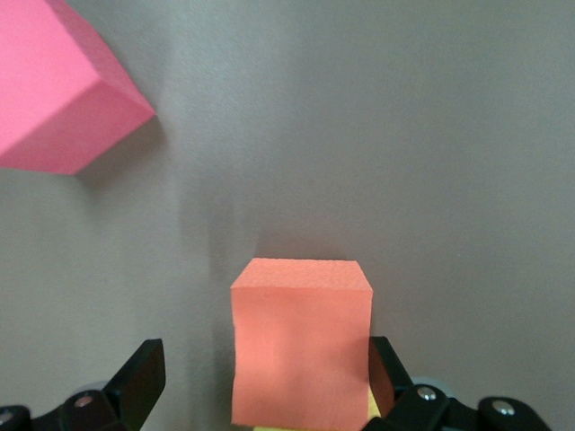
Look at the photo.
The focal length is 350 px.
Q: How should the TCP move, along its own three axes, to reach the pink cube seen at 70,102?
A: left: 0.080 metres / up: 0.109 metres / back: 0.008 metres
Q: Give the two-axis move, ignoring depth, that centers the gripper on the orange block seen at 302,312.
A: right: 0.016 metres / up: 0.024 metres
